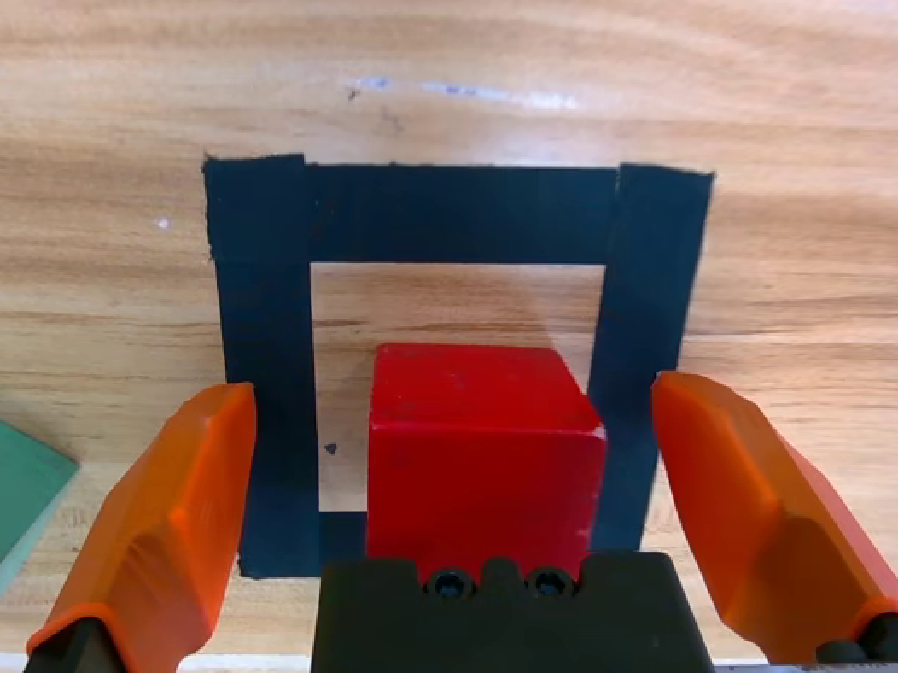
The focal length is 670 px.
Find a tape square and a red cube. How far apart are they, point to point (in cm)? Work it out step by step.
Tape square: at (265, 362), depth ≈ 15.0 cm
Red cube: at (478, 456), depth ≈ 11.0 cm
Difference across the image ≈ 4.6 cm
Depth difference = 15.0 − 11.0 = 4.0 cm
Straight-line distance = √(difference across the image² + depth difference²) = √(4.6² + 4.0²) = 6.1 cm
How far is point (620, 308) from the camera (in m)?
0.146
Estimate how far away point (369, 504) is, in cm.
11.4
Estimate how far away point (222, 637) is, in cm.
18.0
